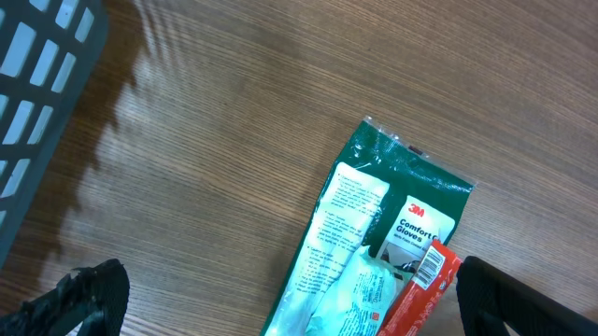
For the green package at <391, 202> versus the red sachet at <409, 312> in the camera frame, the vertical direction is up.
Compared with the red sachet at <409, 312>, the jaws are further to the left in the image.
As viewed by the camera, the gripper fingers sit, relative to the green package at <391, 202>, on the left.
